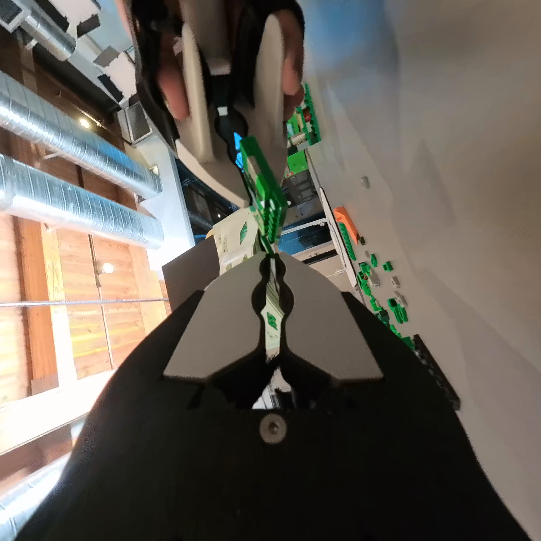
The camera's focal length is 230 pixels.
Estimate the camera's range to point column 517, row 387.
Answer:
Roughly 7.9 cm.
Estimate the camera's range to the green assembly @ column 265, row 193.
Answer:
Roughly 8.8 cm.
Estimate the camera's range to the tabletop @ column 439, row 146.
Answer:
Roughly 7.6 cm.
